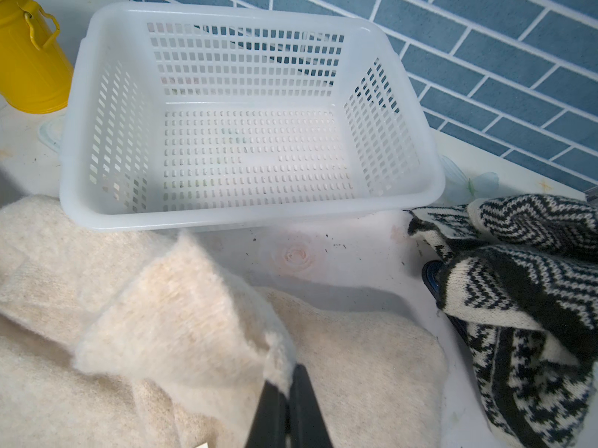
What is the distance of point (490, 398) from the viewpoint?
0.269 metres

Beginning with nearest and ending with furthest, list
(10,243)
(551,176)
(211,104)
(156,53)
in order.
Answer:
1. (10,243)
2. (156,53)
3. (211,104)
4. (551,176)

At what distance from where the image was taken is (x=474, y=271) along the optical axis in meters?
0.242

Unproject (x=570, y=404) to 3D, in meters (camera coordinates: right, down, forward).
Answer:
(0.228, 0.142, 0.227)

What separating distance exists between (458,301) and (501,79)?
0.321 meters

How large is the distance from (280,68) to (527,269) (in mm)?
351

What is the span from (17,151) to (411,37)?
550 millimetres

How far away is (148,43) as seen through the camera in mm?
300

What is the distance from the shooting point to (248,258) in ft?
1.002

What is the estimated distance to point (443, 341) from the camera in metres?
0.318

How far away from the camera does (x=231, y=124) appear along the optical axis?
1.241 feet

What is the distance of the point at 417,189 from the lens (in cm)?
28.8

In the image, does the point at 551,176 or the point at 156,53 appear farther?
the point at 551,176

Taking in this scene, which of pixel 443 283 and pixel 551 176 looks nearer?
pixel 443 283

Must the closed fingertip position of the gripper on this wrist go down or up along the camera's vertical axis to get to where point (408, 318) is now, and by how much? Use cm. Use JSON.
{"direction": "down", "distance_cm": 5.6}

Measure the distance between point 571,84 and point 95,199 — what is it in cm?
57.5

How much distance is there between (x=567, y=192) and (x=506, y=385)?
1.302ft

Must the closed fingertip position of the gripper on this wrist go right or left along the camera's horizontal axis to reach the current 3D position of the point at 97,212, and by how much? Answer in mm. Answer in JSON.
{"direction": "left", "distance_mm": 155}

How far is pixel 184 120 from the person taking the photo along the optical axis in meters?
0.367

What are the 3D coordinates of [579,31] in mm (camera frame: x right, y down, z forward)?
(323, -208, 324)

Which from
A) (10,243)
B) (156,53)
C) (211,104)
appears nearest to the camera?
(10,243)

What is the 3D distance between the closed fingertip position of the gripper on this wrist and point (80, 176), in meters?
0.222

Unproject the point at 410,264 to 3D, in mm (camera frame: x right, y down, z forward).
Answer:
(148, 51, 351)

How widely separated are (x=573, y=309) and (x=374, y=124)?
261mm

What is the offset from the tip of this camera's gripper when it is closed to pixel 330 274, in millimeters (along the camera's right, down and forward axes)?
(45, 7, 226)

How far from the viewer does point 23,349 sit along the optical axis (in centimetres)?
19.0

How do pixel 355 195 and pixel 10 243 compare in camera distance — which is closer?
pixel 10 243
